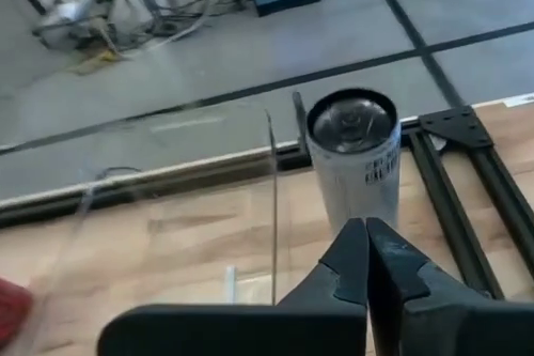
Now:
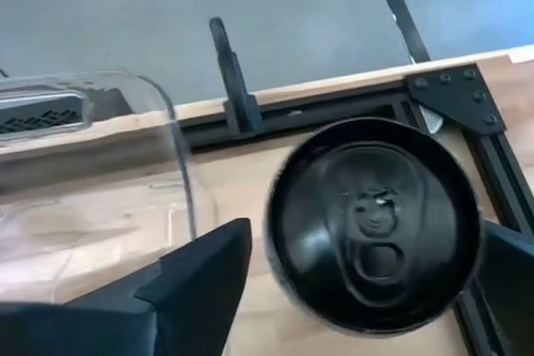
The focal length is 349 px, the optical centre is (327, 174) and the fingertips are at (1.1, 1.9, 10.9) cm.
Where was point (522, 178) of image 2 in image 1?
[510, 178]
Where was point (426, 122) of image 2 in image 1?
[434, 143]
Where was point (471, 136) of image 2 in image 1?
[470, 153]
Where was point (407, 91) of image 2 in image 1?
[420, 125]
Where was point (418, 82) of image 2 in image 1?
[427, 119]
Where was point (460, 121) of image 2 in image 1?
[459, 140]
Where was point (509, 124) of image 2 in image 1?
[503, 146]
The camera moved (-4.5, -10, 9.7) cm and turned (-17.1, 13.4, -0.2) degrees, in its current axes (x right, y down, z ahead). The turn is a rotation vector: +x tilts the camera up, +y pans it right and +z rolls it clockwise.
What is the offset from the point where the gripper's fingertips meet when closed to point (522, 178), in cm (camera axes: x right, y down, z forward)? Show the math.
Match in image 1: (510, 178)
Lens distortion: small
Without the rotation = (510, 178) rotated by (17.1, -13.4, 0.2) degrees = (421, 75)
Parallax in y = 75 − 178 = -103 px
Pixels from centre = 75 − 174 = -99 px
Depth = (focal length × move down − pixels from centre × move ahead) ÷ parallax = (349 × (-10) − (-99) × 9.7) ÷ (-103) = (-3490 − (-960.3)) ÷ (-103) = -2529.7 ÷ (-103) = 24.6 cm
Right of the camera ≈ 13.9 cm
Down from the camera ≈ 0.3 cm
From the fingertips = (right, down, depth) − fingertips = (13.9, 0.3, 24.6) − (1.1, 1.9, 10.9) = (12.8, -1.6, 13.7) cm
If I closed now, would that point be between the fingertips? no
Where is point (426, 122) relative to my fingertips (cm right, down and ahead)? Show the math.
Match in image 1: (434, 143)
Lens distortion: small
Without the rotation = (434, 143) rotated by (17.1, -13.4, 0.2) degrees = (353, 36)
Parallax in y = 36 − 122 = -86 px
Pixels from centre = 36 − 174 = -138 px
Depth = (focal length × move down − pixels from centre × move ahead) ÷ parallax = (349 × (-10) − (-138) × 9.7) ÷ (-86) = (-3490 − (-1338.6)) ÷ (-86) = -2151.4 ÷ (-86) = 25.0 cm
Right of the camera = (x − centre x) × depth ÷ focal length = (426 − 327) × 25.0 ÷ 349 = 7.1 cm
Down from the camera = (y − centre y) × depth ÷ focal length = (122 − 174) × 25.0 ÷ 349 = -3.7 cm
From the fingertips = (right, down, depth) − fingertips = (7.1, -3.7, 25.0) − (1.1, 1.9, 10.9) = (6.0, -5.6, 14.1) cm
If I closed now, would that point be between the fingertips? no
